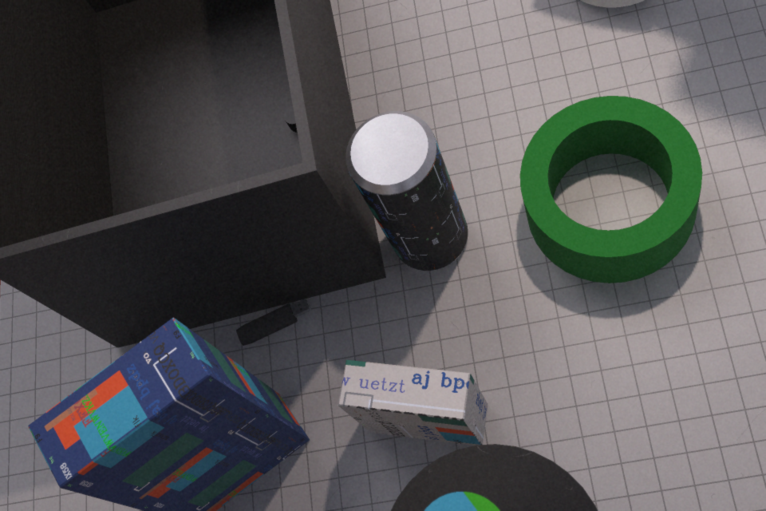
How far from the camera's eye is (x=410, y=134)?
1.832 ft

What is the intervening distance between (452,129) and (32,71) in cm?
29.2

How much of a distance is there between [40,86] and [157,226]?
19.5cm

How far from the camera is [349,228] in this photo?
1.952 feet

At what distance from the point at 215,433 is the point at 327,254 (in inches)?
5.43

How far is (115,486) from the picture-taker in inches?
20.59

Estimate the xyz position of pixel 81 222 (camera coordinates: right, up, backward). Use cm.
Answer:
(-20.9, 2.3, -68.3)

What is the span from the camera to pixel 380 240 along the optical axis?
688 millimetres

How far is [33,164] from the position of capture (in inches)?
25.00

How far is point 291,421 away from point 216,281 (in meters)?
0.101

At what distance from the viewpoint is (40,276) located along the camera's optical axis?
576 millimetres

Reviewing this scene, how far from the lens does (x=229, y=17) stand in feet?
2.570

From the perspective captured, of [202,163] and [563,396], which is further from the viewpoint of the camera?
[202,163]

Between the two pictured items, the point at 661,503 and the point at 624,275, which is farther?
the point at 624,275

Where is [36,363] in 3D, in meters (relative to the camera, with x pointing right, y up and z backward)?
(-0.251, -0.078, -0.713)

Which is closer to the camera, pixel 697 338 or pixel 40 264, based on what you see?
pixel 40 264

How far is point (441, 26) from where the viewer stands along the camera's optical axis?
2.426ft
